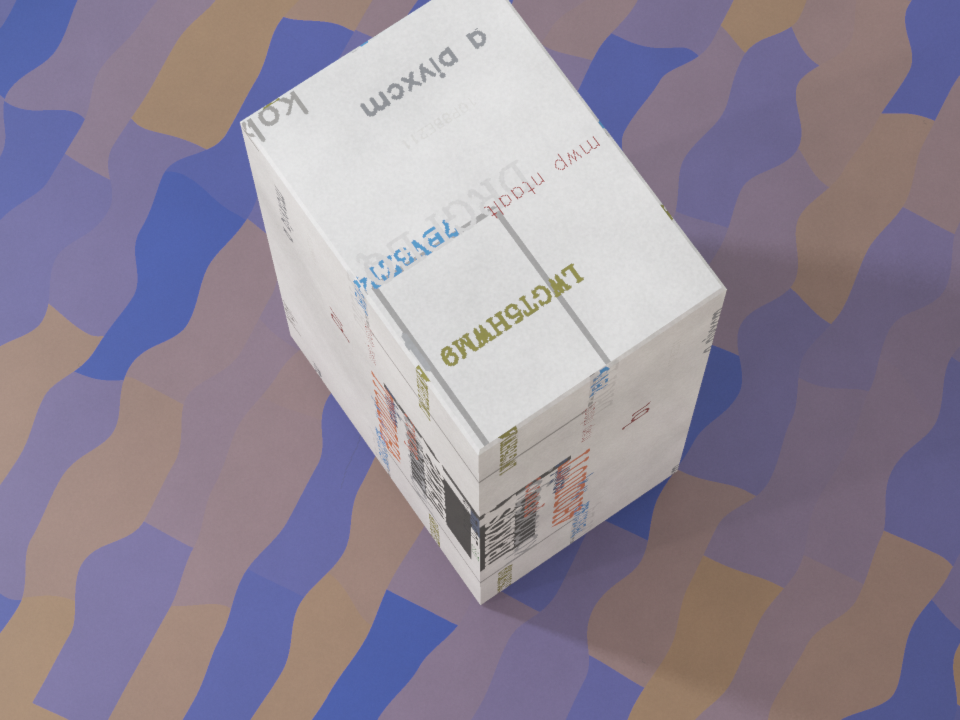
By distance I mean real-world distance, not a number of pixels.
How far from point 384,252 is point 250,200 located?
177mm

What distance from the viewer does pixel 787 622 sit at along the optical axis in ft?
2.313

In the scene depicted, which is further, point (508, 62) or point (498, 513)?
point (498, 513)

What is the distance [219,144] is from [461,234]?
0.189 meters

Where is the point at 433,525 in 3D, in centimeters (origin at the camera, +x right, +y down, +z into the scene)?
(-1.2, 4.3, 69.4)

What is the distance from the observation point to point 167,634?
2.312ft

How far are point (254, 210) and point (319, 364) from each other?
2.18 inches

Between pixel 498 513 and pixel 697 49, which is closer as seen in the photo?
pixel 498 513

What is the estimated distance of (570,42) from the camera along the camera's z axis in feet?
2.467

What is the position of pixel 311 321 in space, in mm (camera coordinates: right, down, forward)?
(-42, -10, 670)

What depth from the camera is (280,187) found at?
582 mm

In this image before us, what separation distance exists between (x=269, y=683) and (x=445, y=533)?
0.209 feet

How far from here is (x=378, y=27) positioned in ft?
2.472

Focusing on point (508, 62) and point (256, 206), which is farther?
point (256, 206)

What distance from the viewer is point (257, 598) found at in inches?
27.84

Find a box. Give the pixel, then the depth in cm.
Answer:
(483, 283), 56.7 cm

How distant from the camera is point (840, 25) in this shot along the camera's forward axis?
2.471 ft

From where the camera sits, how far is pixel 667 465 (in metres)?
0.700
